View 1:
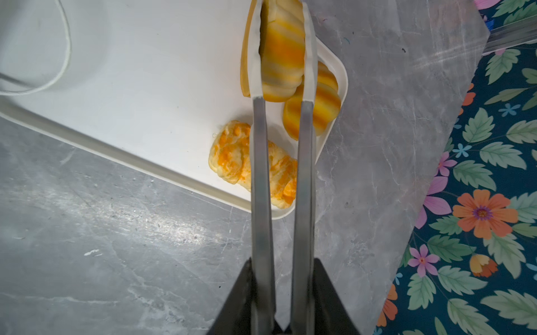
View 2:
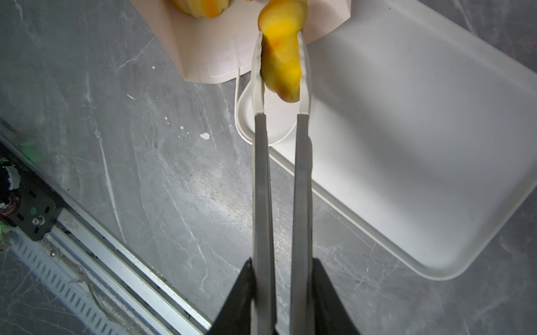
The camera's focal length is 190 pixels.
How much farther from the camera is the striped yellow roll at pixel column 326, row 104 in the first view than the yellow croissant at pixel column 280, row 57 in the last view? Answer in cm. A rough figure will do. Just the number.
6
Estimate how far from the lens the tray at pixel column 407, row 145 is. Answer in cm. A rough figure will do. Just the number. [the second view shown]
21
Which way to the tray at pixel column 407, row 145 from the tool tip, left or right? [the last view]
right
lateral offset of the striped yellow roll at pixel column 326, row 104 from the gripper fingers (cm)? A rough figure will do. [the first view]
right by 5
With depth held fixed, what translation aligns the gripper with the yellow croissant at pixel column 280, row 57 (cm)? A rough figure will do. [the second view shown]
right by 0 / up by 9
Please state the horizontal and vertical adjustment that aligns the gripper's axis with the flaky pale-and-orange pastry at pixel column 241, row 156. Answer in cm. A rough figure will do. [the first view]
left by 4 / up by 1
